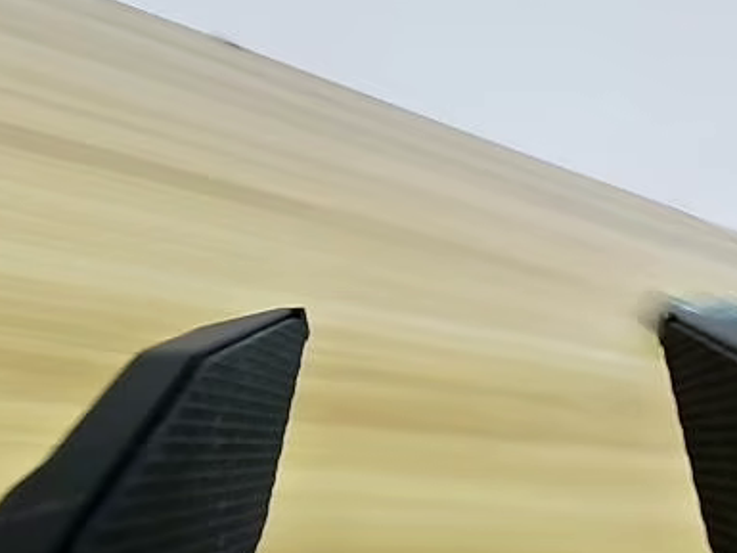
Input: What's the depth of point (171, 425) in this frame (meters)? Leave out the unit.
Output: 0.067
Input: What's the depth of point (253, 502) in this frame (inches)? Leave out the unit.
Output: 3.4
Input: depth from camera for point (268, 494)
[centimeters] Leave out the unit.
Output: 9.4
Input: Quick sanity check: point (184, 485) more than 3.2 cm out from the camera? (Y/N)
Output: Y
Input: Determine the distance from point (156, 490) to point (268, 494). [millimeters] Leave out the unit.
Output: 32
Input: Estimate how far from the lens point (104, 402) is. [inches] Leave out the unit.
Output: 2.7
